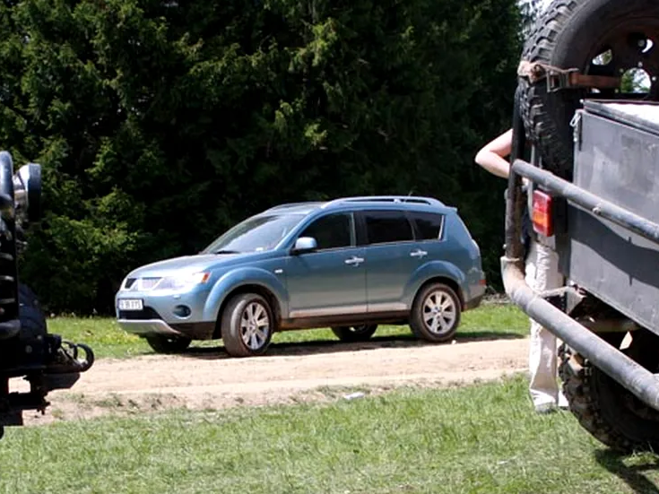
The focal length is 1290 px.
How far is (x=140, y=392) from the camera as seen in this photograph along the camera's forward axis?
1135cm

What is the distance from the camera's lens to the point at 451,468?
6.78 m

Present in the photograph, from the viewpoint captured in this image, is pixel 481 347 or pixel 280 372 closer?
pixel 280 372

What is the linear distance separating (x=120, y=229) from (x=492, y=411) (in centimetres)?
1826

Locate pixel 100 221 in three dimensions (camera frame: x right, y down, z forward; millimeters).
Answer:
(-4649, -510, 26080)

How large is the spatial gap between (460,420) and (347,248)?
777cm

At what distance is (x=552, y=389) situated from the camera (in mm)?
8546

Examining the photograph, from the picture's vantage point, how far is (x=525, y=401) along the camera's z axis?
9.11m

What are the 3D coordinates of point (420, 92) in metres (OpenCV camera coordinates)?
(2.15, -3.65, 30.54)

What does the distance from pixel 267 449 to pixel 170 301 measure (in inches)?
282

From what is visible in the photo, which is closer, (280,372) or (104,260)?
(280,372)

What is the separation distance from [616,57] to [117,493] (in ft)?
11.2

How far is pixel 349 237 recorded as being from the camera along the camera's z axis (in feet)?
52.8

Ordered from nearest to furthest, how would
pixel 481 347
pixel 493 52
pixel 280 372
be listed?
pixel 280 372
pixel 481 347
pixel 493 52

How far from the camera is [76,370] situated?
5406 millimetres

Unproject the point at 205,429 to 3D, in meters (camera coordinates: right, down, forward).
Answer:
(-0.85, 1.25, 8.82)

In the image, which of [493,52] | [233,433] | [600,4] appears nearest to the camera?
[600,4]

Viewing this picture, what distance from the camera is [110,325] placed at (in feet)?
69.7

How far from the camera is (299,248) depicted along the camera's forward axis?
50.8ft

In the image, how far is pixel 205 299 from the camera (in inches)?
579

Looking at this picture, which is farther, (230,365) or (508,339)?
(508,339)

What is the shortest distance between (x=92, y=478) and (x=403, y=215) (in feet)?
32.9

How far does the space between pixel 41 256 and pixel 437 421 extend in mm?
18347
